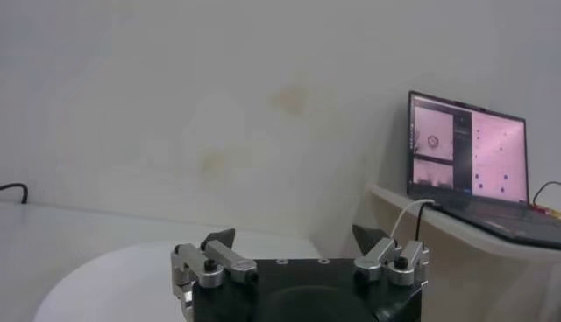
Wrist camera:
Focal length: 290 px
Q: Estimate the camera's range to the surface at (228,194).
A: 67.8 cm.
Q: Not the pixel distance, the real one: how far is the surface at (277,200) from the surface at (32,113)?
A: 54.1 cm.
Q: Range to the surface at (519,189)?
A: 75.1 cm.
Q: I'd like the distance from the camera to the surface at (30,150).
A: 57.5 cm.
